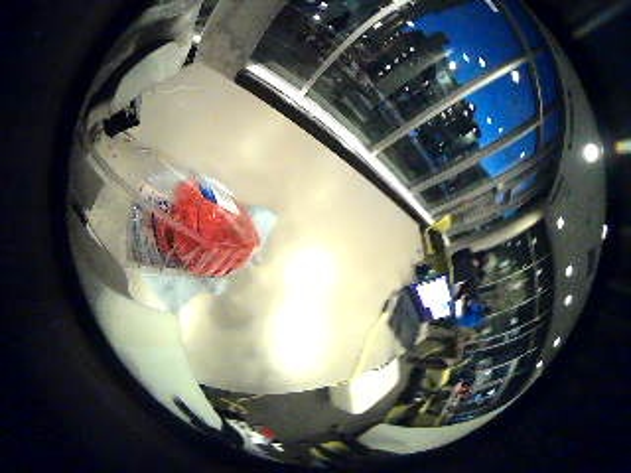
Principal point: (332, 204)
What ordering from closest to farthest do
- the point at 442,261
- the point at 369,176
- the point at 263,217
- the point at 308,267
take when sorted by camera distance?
the point at 263,217 → the point at 308,267 → the point at 442,261 → the point at 369,176

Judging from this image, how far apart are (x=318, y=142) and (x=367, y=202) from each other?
0.390 m

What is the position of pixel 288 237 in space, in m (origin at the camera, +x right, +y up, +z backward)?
(-0.135, -0.110, -0.404)

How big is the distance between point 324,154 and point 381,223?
1.547 feet

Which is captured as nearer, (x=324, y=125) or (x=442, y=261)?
(x=442, y=261)

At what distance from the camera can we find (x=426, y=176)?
2556 millimetres

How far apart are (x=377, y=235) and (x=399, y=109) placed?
174.2cm

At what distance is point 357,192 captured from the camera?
2.453 feet

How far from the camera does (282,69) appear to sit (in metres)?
1.322

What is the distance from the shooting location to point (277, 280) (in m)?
0.329

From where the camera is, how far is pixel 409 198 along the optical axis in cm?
267.5

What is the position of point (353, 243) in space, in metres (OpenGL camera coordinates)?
(0.070, -0.178, -0.577)

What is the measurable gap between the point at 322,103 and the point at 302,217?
1.752 metres

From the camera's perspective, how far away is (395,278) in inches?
26.45

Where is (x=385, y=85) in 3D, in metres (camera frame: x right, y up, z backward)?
(0.581, 1.337, -1.440)

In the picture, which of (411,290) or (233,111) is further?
(411,290)

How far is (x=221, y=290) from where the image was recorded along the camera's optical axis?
0.227 meters

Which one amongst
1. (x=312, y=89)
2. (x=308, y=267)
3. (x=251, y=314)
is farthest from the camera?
(x=312, y=89)

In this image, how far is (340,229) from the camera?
0.556m

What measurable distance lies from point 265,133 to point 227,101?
20.4 cm

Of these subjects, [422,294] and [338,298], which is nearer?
[338,298]

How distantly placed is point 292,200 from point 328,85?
1722 millimetres

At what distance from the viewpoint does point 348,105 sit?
1.713 metres
